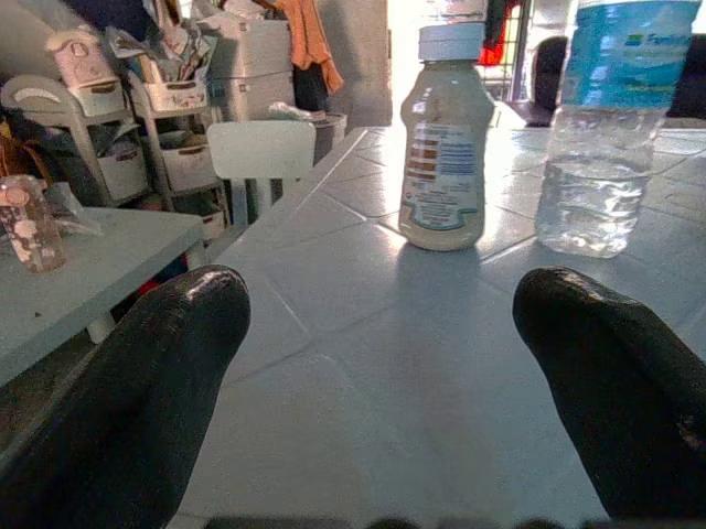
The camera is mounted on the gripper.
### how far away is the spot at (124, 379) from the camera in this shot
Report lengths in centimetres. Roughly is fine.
~6 centimetres

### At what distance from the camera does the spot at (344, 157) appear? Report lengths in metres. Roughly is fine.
~0.58 metres

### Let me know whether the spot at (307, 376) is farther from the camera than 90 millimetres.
Yes

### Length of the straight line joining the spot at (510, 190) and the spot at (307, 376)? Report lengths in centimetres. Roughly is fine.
~32 centimetres

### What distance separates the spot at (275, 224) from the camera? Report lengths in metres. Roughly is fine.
~0.37 metres

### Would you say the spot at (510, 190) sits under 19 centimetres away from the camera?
No

